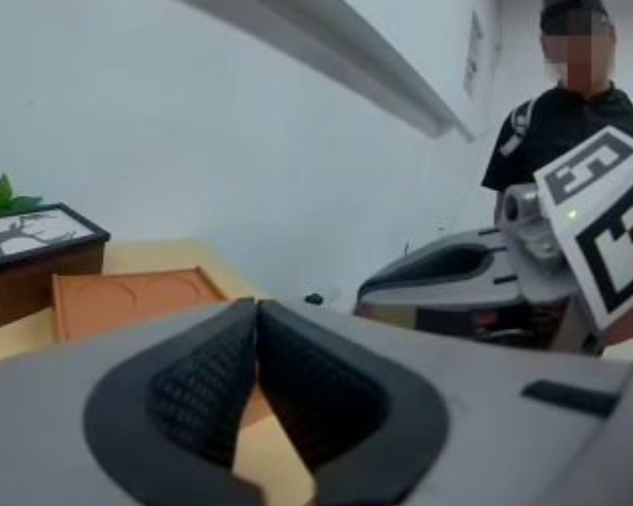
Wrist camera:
Tell me the distance from the viewpoint to the spot at (425,96). It's roughly 4.8ft from the lens.
The spot at (358,179): less than 9ft from camera? yes
Which one is closer to the lens, the spot at (455,42) or the spot at (62,54), in this image? The spot at (62,54) is closer.
How much distance separates the camera from the spot at (437,201)? 8.0ft.
Compare the depth of the spot at (191,60) and the spot at (223,403). Which is farther? The spot at (191,60) sits farther back.
I'm wondering how far the spot at (62,54) is from the spot at (455,42). Approximately 6.2ft.
